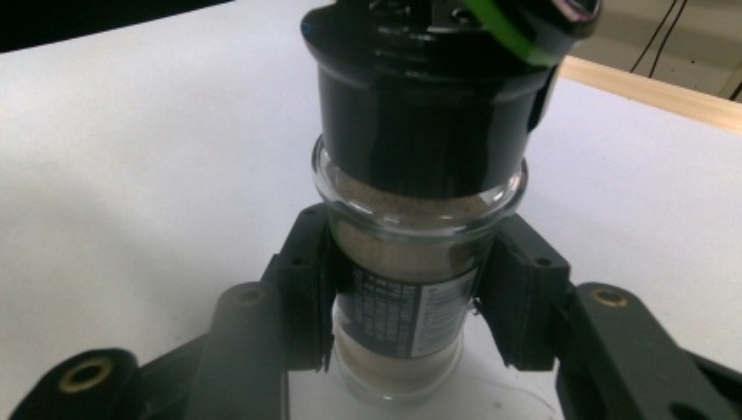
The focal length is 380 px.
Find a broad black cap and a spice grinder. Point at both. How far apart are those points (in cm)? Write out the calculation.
Broad black cap: pixel (434, 98), depth ≈ 4.3 cm
Spice grinder: pixel (436, 65), depth ≈ 4.2 cm
Offset in the image plane ≈ 0.3 cm
Depth offset = 4.3 - 4.2 = 0.1 cm
Total distance = √(offset in the image plane² + depth offset²) = √(0.3² + 0.1²) = 0.3 cm
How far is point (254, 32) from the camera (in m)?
0.350
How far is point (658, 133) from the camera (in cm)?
21.8
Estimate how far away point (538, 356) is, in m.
0.075
